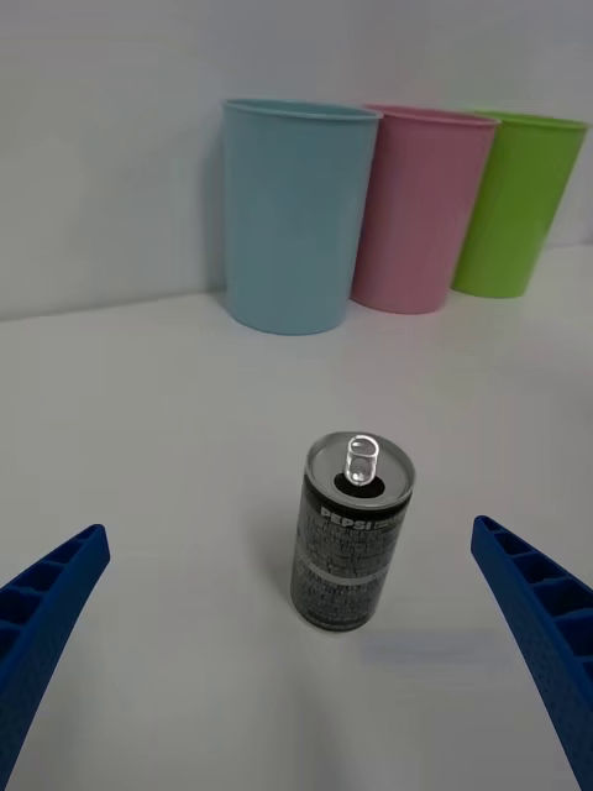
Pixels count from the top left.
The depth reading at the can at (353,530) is 0.217 meters.
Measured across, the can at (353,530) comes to 0.048 meters.
